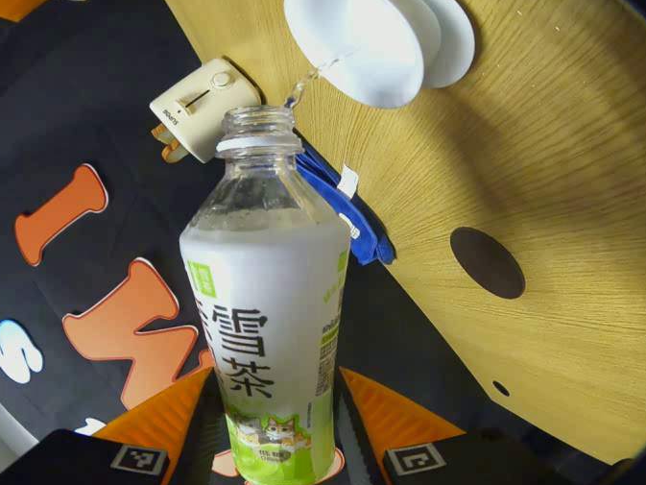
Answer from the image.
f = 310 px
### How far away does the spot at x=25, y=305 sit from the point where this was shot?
Maybe 0.476 m.

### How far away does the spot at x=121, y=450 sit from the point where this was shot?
Maybe 0.055 m.

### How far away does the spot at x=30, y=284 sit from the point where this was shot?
Maybe 0.479 m.

